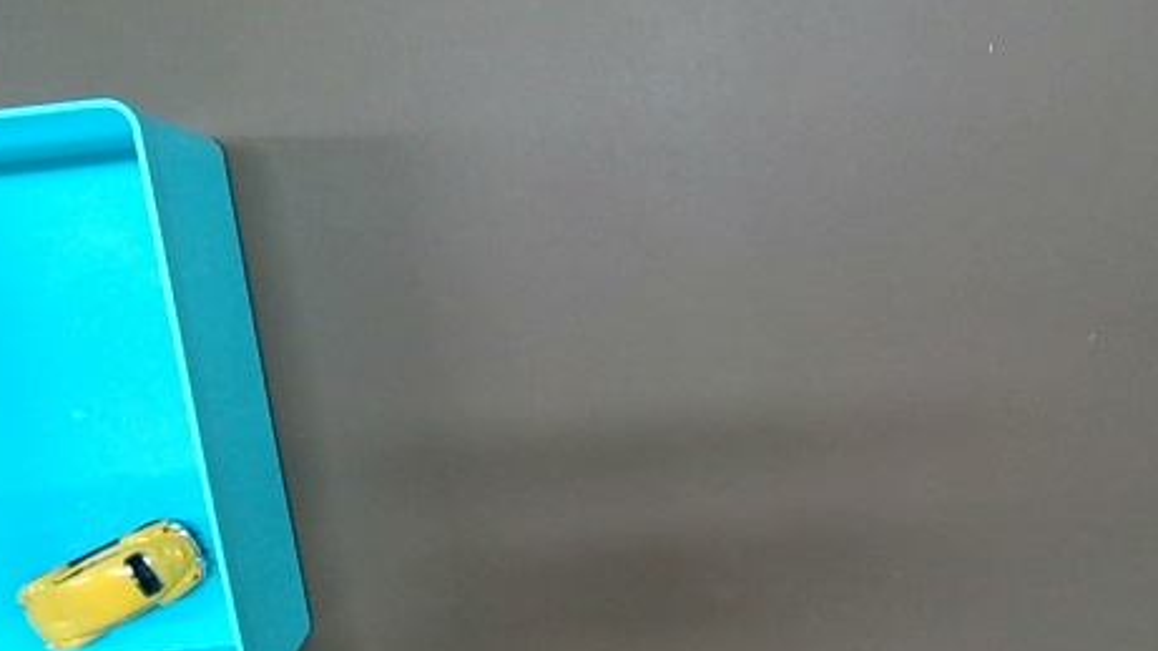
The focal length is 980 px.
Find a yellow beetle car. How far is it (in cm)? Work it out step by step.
Position in the image: (146, 569)
Endpoints: (30, 625), (197, 544)
Apparent span = sqrt((197 - 30)^2 + (625 - 544)^2) = 186 px
Physical span ≈ 10.2 cm
Distance from the camera = focal length * physical span / apparent span = 980 * 10.2 / 186 = 53.7 cm
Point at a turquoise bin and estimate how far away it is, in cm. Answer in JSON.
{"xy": [74, 393], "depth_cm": 56.0}
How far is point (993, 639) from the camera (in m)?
0.600
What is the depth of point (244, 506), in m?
0.501
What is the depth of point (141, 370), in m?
0.559
